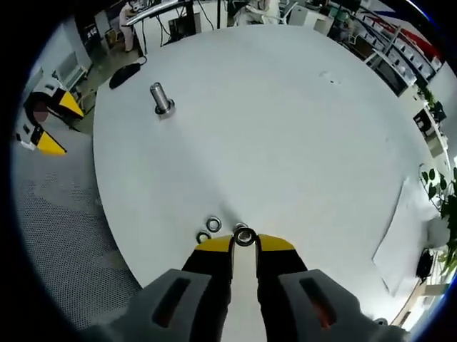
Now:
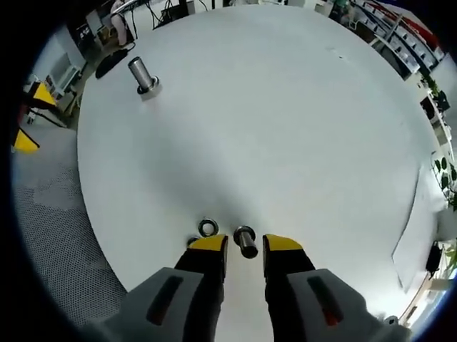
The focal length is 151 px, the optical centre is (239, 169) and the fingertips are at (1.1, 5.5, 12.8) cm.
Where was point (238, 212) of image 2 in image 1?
[237, 213]
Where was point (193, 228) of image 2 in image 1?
[201, 223]
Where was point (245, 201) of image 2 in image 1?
[243, 204]
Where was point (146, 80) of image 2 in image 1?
[164, 102]
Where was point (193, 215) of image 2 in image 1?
[201, 213]
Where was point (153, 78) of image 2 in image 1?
[169, 101]
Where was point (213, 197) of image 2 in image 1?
[218, 201]
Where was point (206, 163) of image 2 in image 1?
[213, 174]
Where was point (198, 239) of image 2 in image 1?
[205, 235]
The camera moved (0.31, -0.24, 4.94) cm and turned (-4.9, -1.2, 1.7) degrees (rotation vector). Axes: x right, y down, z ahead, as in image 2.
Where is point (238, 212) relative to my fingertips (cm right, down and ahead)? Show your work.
Match in image 1: (237, 213)
Lens distortion: small
Corrected for the turn = (237, 213) rotated by (4.9, 1.2, -1.7) degrees = (241, 199)
Disparity in y = 199 - 212 = -13 px
Pixels from centre = 199 - 169 = 30 px
Depth = (focal length × move down - pixels from centre × move ahead) / disparity = (151 × (-0.24) - 30 × 4.94) / (-13) = (-36.24 - 148.2) / (-13) = -184.44 / (-13) = 14.2 cm
Right of the camera ≈ -0.2 cm
Down from the camera ≈ 4.2 cm
Offset = (right, down, depth) - fingertips = (-0.2, 4.2, 14.2) - (1.1, 5.5, 12.8) = (-1.3, -1.3, 1.4) cm
Between the fingers? maybe
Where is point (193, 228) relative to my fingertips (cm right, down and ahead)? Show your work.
Match in image 1: (201, 223)
Lens distortion: small
Corrected for the turn = (201, 223) rotated by (4.9, 1.2, -1.7) degrees = (207, 210)
Disparity in y = 210 - 228 = -18 px
Pixels from centre = 210 - 169 = 41 px
Depth = (focal length × move down - pixels from centre × move ahead) / disparity = (151 × (-0.24) - 41 × 4.94) / (-18) = (-36.24 - 202.54) / (-18) = -238.78 / (-18) = 13.3 cm
Right of the camera ≈ -4.5 cm
Down from the camera ≈ 5.7 cm
Offset = (right, down, depth) - fingertips = (-4.5, 5.7, 13.3) - (1.1, 5.5, 12.8) = (-5.6, 0.2, 0.5) cm
Between the fingers? no
